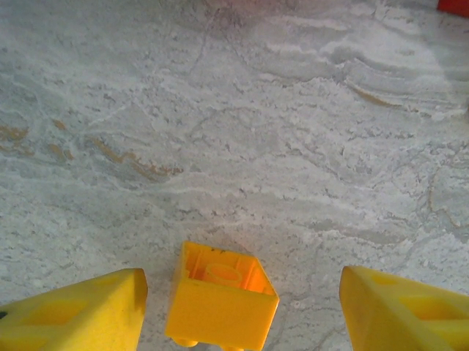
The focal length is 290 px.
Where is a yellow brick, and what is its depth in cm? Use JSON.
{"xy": [220, 300], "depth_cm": 8.5}
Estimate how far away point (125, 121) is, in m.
0.104
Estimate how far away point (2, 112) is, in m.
0.097
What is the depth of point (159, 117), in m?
0.105
